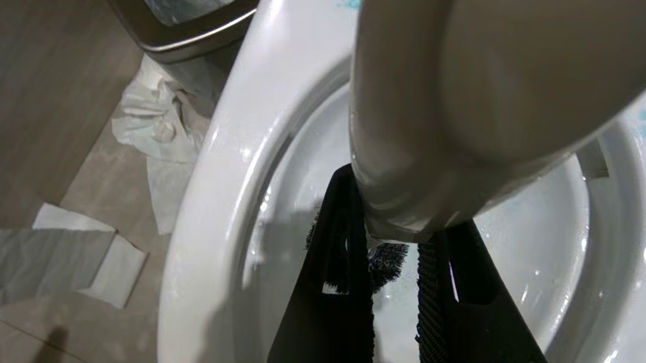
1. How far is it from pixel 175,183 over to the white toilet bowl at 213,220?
Roughly 461 millimetres
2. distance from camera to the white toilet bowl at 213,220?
Roughly 280 millimetres
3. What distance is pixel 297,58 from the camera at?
Roughly 289 millimetres
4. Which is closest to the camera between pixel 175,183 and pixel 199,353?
Pixel 199,353
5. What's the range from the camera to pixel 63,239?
Roughly 589 millimetres
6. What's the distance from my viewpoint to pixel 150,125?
Roughly 708 millimetres
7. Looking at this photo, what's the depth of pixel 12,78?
Roughly 521 millimetres
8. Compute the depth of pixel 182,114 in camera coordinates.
Roughly 701 millimetres
